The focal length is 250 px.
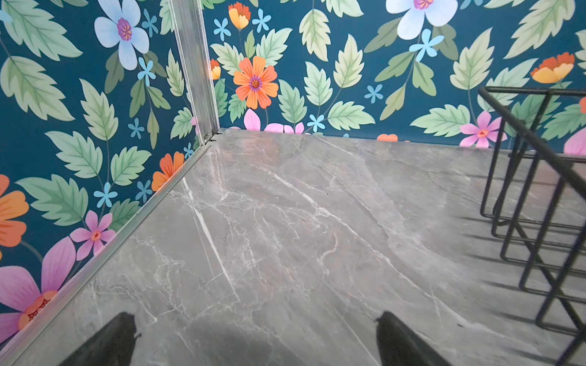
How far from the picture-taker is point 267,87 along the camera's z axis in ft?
1.49

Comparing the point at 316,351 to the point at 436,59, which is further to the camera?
the point at 436,59

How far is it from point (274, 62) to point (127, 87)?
9.43 inches

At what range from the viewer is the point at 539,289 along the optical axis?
22.7 cm

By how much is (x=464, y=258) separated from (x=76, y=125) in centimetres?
42.6

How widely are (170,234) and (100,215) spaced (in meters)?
0.13

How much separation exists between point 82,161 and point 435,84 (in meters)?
0.50

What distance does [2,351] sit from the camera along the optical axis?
19.7 cm

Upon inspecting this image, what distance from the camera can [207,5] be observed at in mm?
401

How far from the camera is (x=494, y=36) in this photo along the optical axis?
0.37m

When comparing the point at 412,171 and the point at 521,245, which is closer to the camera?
the point at 521,245

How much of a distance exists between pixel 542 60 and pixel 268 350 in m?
0.48

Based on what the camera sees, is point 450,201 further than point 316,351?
Yes

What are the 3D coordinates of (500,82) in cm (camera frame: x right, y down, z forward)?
(28.9, -13.3, 39.8)

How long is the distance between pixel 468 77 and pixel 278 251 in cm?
37.2

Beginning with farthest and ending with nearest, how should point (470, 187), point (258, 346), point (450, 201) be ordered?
point (470, 187) > point (450, 201) > point (258, 346)

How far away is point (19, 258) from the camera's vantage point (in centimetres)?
20.7

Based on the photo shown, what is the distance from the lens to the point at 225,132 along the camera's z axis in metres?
0.46

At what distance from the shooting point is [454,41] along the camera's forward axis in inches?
14.98

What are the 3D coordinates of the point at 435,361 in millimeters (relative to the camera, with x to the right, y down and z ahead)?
(38, 45, 72)

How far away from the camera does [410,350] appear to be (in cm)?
7.8

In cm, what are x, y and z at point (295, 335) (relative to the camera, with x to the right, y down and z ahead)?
(0.1, 10.7, 18.5)

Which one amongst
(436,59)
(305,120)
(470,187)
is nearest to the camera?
(470,187)
